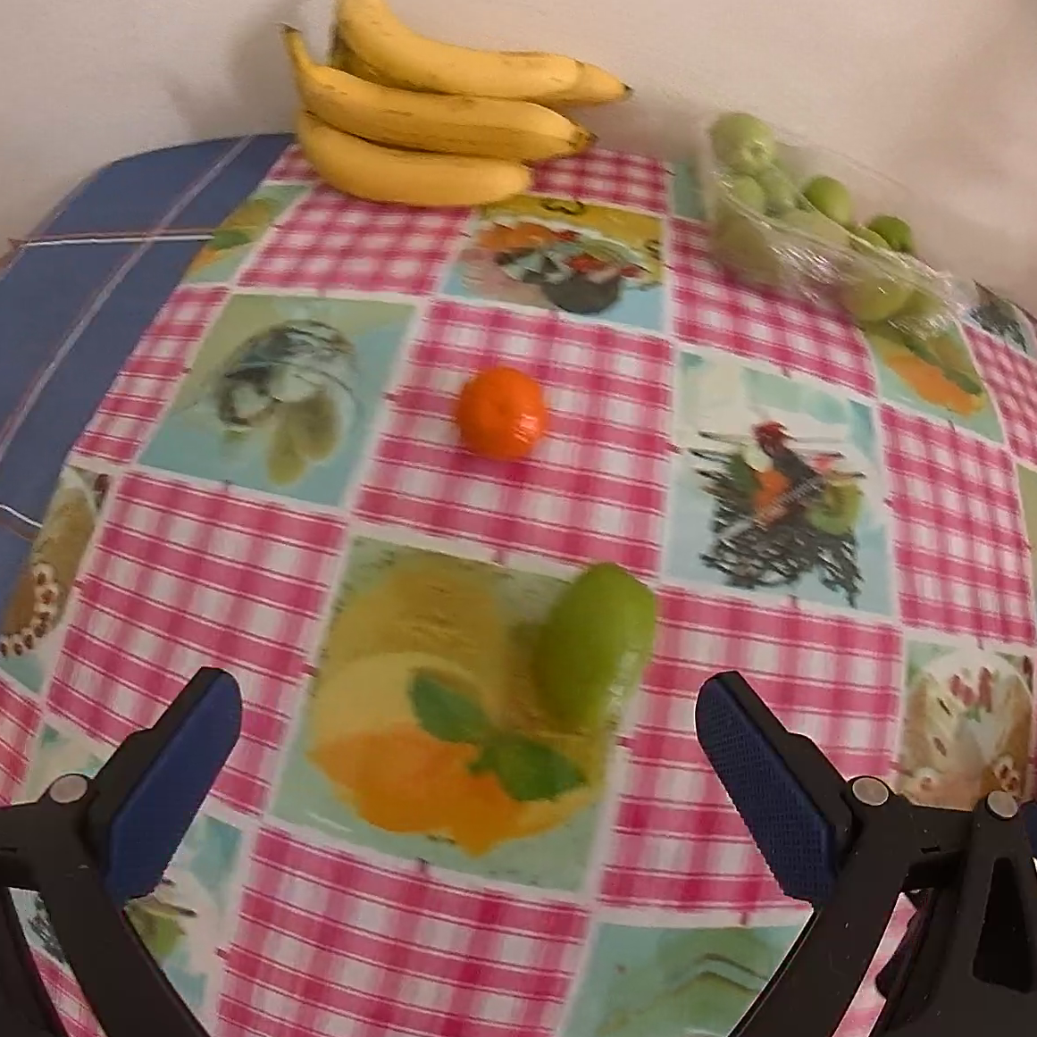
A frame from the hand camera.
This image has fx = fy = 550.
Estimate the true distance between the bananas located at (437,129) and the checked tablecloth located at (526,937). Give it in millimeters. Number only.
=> 392
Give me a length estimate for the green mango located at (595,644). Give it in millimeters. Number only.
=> 52
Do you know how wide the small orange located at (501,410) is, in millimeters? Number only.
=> 36
